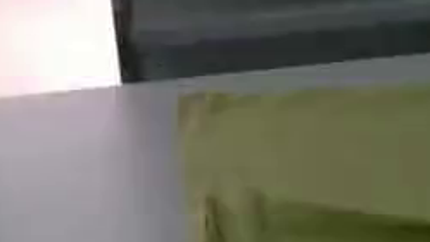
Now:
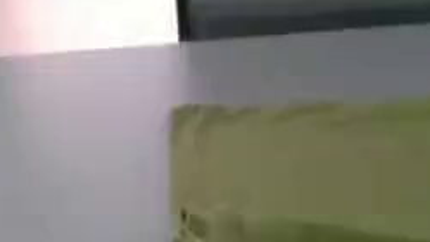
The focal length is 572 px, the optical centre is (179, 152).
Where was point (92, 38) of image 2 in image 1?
[31, 66]
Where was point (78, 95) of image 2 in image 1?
out of view
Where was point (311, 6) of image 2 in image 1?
[269, 28]
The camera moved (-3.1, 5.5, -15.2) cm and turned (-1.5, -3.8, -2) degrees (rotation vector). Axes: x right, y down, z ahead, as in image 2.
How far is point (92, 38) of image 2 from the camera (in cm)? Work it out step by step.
Match in image 1: (31, 66)
Lens distortion: small
Without the rotation = (31, 66) rotated by (1.5, 3.8, 2) degrees = (74, 48)
Shift in x = 74 - 92 = -18 px
Pixels from centre = 74 - 179 = -105 px
Depth = (focal length × move right - pixels from centre × move ahead) / shift = (572 × (-3.1) - (-105) × (-15.2)) / (-18) = (-1773.2 - 1596) / (-18) = -3369.2 / (-18) = 187.2 cm
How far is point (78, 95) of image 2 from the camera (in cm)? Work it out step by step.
Match in image 1: out of view, so can't triangulate
Depth ≈ 55.8 cm
